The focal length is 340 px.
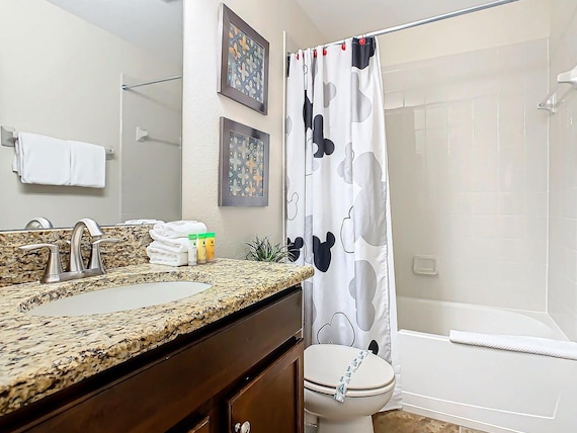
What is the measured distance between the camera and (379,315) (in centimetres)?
181

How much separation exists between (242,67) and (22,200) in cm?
113

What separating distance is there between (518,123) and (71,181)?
2608 mm

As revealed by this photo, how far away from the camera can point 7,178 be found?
0.88m

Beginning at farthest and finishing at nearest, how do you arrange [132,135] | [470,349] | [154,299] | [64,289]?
[470,349]
[132,135]
[154,299]
[64,289]

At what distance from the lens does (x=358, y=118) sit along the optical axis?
5.97ft

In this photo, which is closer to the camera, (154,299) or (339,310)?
(154,299)

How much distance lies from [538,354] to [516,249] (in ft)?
3.21

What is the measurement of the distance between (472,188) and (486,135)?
39cm

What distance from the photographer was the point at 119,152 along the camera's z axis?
1149 mm

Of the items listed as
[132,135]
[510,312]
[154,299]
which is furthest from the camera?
[510,312]

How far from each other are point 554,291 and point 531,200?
610mm

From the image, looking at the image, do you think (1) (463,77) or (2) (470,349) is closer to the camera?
(2) (470,349)

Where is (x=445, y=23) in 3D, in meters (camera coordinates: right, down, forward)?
(1.17, -1.43, 2.47)

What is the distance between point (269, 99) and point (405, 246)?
155 centimetres

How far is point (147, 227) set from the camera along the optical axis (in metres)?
1.23

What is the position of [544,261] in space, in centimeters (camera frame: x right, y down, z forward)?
(172, 30, 223)

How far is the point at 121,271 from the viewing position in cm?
106

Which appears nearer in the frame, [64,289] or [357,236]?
[64,289]

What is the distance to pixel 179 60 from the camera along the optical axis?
1.37 meters

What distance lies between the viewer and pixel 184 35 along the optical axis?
4.55 feet

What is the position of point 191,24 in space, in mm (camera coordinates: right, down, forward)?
(-395, -788, 1411)

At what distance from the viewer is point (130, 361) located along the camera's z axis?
542mm
